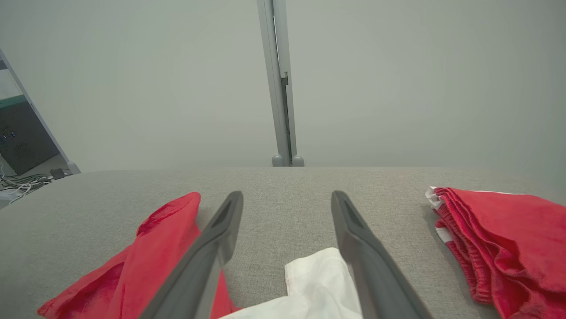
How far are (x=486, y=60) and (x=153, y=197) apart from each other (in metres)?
0.789

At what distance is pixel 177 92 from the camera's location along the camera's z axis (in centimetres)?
71.0

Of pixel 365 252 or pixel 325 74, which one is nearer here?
pixel 365 252

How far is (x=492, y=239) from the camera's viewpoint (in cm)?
17.0

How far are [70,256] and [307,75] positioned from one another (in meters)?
0.615

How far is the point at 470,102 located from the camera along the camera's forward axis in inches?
21.90

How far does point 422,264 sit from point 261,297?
0.159 meters

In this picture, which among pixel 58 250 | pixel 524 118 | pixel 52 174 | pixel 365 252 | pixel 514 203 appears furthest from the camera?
pixel 52 174

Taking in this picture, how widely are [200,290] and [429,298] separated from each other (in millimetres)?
206

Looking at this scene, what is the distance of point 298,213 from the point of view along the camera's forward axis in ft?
0.964

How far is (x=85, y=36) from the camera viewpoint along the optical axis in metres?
0.660

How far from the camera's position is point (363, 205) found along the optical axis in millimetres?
297

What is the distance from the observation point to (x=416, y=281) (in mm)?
197

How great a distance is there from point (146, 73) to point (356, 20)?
2.118ft

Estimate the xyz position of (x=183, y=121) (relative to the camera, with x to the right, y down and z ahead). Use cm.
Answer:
(-35.0, -19.5, 76.4)

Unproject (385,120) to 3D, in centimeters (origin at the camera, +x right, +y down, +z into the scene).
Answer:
(29.5, -16.3, 62.7)

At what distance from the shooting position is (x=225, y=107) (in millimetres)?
712

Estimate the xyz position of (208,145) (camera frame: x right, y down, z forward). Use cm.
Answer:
(-27.5, -11.4, 80.0)

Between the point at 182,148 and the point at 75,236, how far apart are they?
564mm

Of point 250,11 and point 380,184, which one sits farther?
point 250,11

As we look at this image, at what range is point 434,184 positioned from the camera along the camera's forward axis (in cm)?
33.1

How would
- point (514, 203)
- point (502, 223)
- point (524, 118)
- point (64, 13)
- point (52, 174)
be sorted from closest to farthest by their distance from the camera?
point (502, 223) < point (514, 203) < point (524, 118) < point (64, 13) < point (52, 174)

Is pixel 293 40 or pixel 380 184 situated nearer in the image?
pixel 380 184
